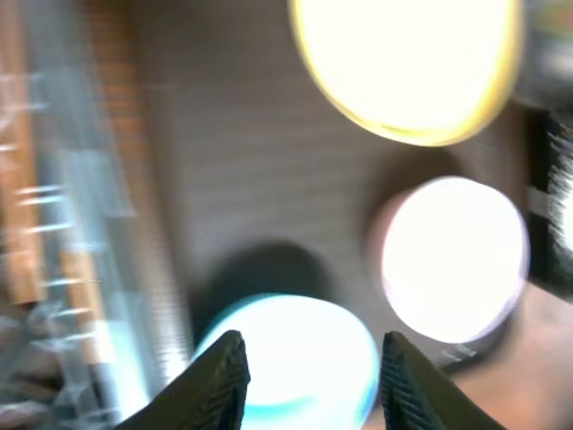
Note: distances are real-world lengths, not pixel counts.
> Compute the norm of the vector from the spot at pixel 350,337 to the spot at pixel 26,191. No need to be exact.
8 inches
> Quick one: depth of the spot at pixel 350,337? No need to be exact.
10 inches
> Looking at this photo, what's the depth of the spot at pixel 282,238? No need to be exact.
11 inches
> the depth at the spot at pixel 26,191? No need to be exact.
9 inches
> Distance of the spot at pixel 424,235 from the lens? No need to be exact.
11 inches
